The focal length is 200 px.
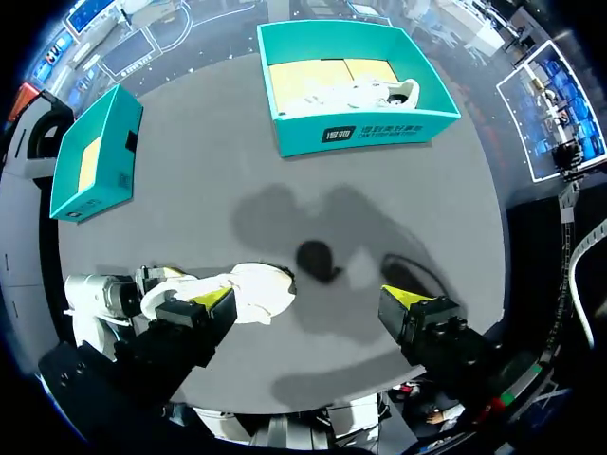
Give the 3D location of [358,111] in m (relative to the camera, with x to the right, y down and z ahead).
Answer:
(0.075, -0.161, 0.265)

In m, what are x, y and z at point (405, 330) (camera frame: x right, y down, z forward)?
(0.047, 0.054, 0.078)

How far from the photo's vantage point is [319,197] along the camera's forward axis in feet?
1.28

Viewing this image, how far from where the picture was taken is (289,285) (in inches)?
13.87

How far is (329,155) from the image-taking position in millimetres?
399

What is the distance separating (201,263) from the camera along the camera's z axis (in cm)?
36.3

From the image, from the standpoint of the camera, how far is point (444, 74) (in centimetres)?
46.4

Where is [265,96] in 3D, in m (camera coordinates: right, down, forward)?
(-0.102, -0.290, 0.407)

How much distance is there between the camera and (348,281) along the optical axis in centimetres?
37.6

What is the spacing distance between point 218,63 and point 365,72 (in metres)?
0.42

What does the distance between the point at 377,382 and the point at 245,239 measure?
46.8 cm

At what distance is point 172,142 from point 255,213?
0.29 m

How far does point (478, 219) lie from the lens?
409 mm

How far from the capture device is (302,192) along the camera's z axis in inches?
15.30

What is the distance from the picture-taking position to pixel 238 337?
0.35m

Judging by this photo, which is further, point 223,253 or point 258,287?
point 223,253

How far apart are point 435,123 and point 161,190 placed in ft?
2.01

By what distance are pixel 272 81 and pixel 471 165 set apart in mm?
589

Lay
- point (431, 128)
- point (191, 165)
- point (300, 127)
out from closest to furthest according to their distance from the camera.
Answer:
1. point (300, 127)
2. point (431, 128)
3. point (191, 165)

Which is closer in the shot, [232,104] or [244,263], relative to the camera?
[244,263]

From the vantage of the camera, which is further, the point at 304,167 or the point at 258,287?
the point at 304,167

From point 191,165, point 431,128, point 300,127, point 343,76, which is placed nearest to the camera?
point 300,127

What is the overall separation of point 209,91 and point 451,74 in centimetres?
84.6
